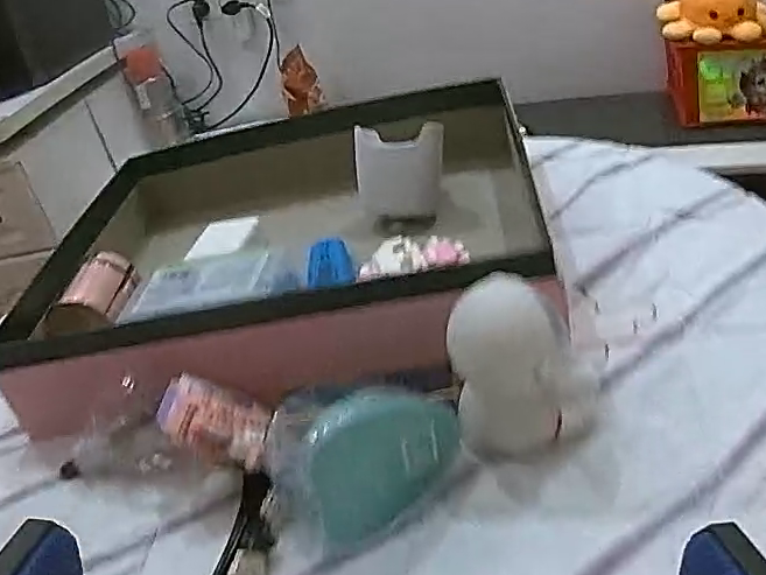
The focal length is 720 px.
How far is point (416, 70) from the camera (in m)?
1.433
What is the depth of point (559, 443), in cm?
26.8
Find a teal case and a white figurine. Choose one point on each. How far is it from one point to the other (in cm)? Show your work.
Teal case: pixel (379, 467), depth ≈ 25.0 cm
White figurine: pixel (507, 385), depth ≈ 24.5 cm
Difference in the image plane ≈ 5.3 cm
Depth difference = 25.0 − 24.5 = 0.5 cm
Distance = √(difference in the image plane² + depth difference²) = √(5.3² + 0.5²) = 5.3 cm
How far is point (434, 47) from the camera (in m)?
1.394
